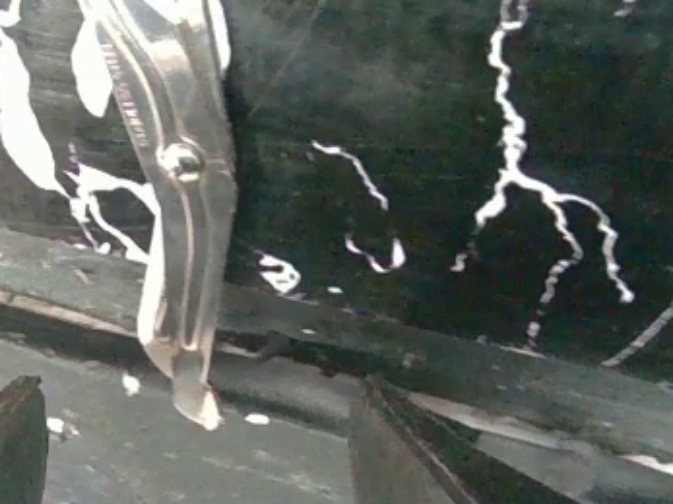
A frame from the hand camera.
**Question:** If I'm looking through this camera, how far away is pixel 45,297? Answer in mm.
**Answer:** ~168 millimeters

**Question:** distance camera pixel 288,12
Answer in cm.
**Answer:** ~10.9 centimeters

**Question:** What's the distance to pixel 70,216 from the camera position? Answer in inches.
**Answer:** ~5.5 inches

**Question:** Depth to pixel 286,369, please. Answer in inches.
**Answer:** ~6.0 inches

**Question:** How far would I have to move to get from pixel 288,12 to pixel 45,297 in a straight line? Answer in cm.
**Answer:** ~8.9 centimeters

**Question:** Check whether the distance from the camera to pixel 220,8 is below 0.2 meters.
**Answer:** yes

